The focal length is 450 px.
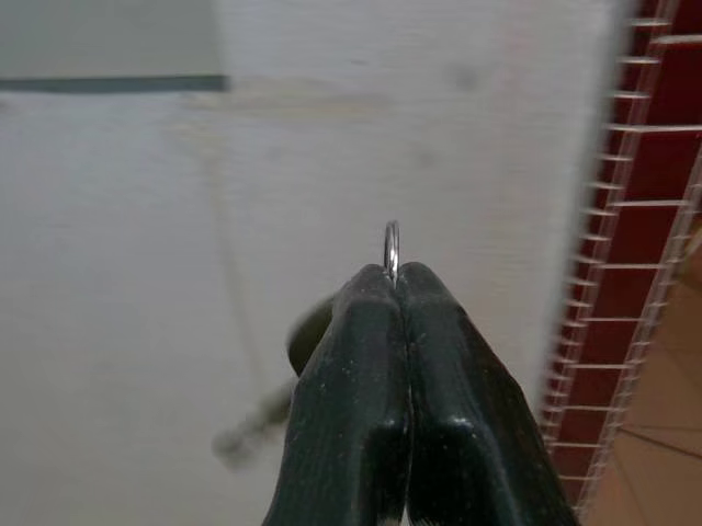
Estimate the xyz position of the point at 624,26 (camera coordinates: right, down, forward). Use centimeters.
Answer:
(17.3, -14.8, 27.8)

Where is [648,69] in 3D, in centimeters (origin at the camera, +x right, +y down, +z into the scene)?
(19.3, -12.3, 28.5)

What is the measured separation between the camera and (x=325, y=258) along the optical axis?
0.385 meters

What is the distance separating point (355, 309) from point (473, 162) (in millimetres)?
288

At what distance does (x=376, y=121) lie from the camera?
32.8 cm

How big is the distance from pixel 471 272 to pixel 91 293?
369 millimetres

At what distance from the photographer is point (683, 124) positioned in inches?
11.43

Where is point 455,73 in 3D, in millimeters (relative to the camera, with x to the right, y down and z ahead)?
(73, -129, 307)

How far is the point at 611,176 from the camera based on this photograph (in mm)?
320

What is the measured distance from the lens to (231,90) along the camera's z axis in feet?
1.078

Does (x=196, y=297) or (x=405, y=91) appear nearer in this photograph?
(x=405, y=91)

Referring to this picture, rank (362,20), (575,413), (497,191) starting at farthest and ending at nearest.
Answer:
(575,413) > (497,191) > (362,20)

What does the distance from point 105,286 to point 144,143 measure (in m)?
0.162

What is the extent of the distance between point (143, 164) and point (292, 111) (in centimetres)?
13.8

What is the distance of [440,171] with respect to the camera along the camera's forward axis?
34.0cm

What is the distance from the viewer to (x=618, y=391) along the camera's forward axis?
380mm

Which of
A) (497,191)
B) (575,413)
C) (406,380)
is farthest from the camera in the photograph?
(575,413)

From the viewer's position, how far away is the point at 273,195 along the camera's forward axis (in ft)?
1.198

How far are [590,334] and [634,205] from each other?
4.62 inches

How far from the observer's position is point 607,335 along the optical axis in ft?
1.209

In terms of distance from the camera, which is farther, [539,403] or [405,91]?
[539,403]

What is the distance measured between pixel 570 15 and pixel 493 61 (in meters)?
0.053
